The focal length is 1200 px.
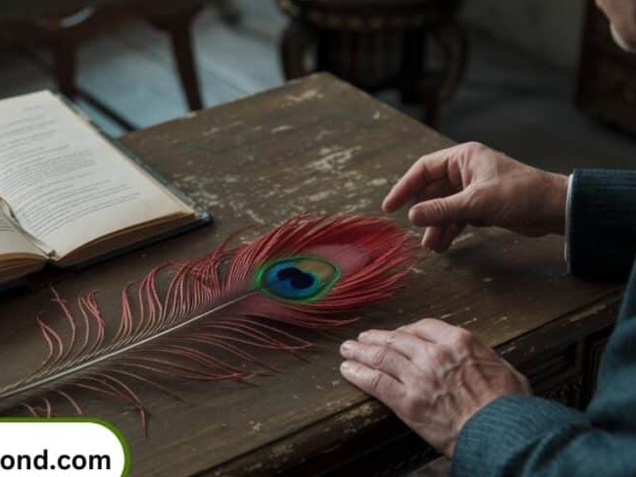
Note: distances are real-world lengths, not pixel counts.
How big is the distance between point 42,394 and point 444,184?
2.00 feet

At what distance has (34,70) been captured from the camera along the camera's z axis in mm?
4164

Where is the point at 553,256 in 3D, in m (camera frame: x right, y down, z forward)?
(0.29, 0.02, 1.51)

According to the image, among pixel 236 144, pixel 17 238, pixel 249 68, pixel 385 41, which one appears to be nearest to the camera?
pixel 17 238

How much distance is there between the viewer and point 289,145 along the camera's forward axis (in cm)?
179

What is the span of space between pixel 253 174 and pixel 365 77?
1959 mm

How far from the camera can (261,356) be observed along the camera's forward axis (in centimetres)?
133

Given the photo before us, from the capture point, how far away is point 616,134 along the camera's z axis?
375 centimetres

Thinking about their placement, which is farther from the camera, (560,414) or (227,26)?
(227,26)

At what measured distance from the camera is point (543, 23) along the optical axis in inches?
167

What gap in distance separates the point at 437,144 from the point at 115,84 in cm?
248

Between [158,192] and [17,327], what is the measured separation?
0.30 m

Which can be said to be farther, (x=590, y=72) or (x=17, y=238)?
(x=590, y=72)

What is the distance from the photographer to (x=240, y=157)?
176 cm

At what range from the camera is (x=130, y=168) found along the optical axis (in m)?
1.62

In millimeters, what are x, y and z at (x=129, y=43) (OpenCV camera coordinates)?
(-701, -727, 4427)

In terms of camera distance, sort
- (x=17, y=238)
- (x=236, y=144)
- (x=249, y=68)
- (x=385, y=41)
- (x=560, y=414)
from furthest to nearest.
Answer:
1. (x=249, y=68)
2. (x=385, y=41)
3. (x=236, y=144)
4. (x=17, y=238)
5. (x=560, y=414)

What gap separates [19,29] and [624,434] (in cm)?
270

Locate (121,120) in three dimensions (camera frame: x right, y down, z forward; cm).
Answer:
(-62, -37, 376)

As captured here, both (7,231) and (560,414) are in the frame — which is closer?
(560,414)

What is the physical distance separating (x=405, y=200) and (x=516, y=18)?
2928 millimetres

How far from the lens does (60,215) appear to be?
1.51 m

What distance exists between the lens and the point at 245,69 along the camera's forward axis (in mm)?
4180
